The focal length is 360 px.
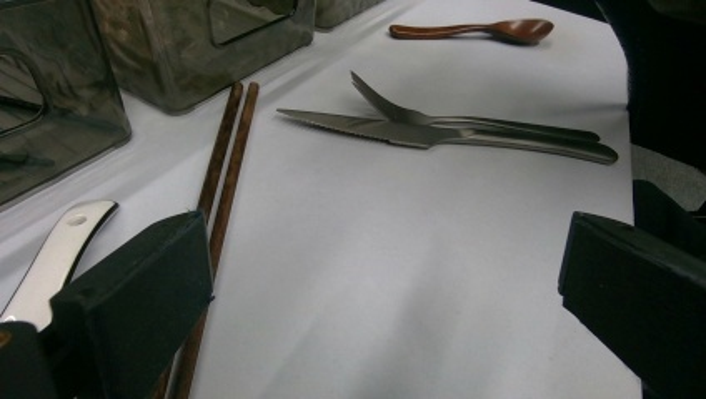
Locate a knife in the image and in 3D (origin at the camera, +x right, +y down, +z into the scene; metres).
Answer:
[367, 128], at (0.009, -0.044, 0.226)

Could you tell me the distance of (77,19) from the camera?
146 mm

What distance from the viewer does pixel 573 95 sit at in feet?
1.032

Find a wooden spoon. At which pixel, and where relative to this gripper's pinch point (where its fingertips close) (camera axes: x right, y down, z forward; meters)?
(482, 30), offset (0.120, -0.178, 0.249)

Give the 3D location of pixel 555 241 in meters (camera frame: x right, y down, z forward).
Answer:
(0.109, 0.023, 0.194)

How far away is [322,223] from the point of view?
0.179 meters

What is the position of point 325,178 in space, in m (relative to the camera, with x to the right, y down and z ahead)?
(-0.015, -0.012, 0.200)

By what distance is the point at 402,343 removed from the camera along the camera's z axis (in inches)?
5.69

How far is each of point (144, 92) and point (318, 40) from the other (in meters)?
0.154

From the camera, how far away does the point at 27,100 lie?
144mm

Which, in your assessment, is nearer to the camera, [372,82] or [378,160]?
[378,160]

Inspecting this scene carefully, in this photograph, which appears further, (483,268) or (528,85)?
(528,85)

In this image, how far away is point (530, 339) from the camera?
0.505ft

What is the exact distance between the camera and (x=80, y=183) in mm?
172

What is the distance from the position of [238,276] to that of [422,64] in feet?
0.797

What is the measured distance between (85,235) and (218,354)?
7.2 cm

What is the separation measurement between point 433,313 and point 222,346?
0.086m

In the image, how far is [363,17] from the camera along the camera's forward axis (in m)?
0.358

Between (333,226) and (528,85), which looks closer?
(333,226)
